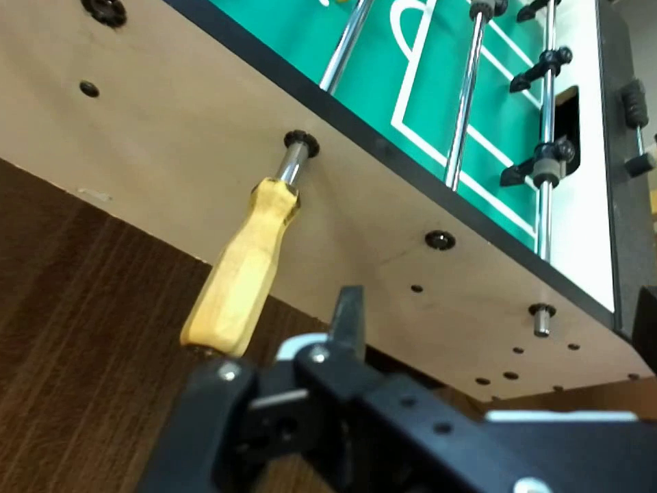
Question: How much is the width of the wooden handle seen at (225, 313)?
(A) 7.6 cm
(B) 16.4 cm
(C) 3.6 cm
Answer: (C)

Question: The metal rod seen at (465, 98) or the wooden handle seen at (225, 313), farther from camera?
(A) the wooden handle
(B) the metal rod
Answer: (B)

